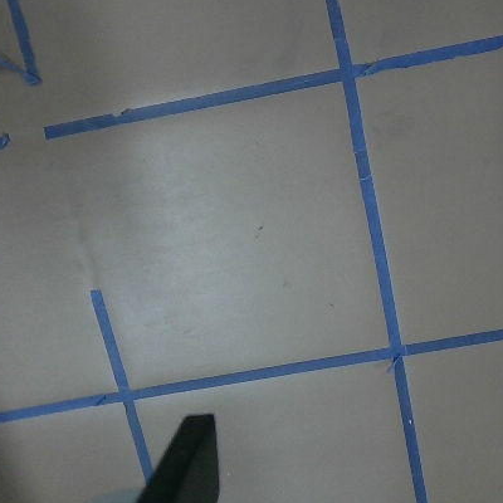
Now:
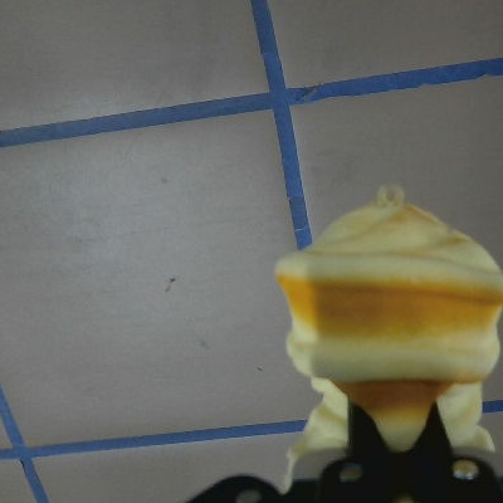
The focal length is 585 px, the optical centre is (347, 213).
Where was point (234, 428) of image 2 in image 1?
[310, 361]
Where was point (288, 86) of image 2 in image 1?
[354, 62]
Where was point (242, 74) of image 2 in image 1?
[318, 56]
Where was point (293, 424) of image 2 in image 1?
[360, 355]
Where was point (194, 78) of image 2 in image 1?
[282, 60]
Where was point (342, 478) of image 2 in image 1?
on the gripper
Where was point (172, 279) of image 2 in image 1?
[261, 227]
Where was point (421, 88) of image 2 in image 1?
[455, 59]
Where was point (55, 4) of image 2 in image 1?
[179, 9]
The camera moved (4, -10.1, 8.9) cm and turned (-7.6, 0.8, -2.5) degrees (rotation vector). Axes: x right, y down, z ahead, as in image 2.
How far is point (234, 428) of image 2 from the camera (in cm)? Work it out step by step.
Same point in image 1: (310, 361)
Lens distortion: small
Corrected for the turn = (310, 361) rotated by (7.6, -0.8, 2.5) degrees = (298, 279)
Disparity in y = 279 - 428 = -149 px
Pixels from centre = 279 - 213 = 66 px
Depth = (focal length · move down - pixels from centre · move ahead) / disparity = (585 · (-10.1) - 66 · 8.9) / (-149) = (-5908.5 - 587.4) / (-149) = -6495.9 / (-149) = 43.6 cm
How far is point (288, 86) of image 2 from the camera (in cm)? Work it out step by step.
Same point in image 1: (354, 62)
Lens distortion: small
Corrected for the turn = (354, 62) rotated by (7.6, -0.8, 2.5) degrees = (355, -24)
Disparity in y = -24 - 86 = -110 px
Pixels from centre = -24 - 213 = -237 px
Depth = (focal length · move down - pixels from centre · move ahead) / disparity = (585 · (-10.1) - (-237) · 8.9) / (-110) = (-5908.5 - (-2109.3)) / (-110) = -3799.2 / (-110) = 34.5 cm
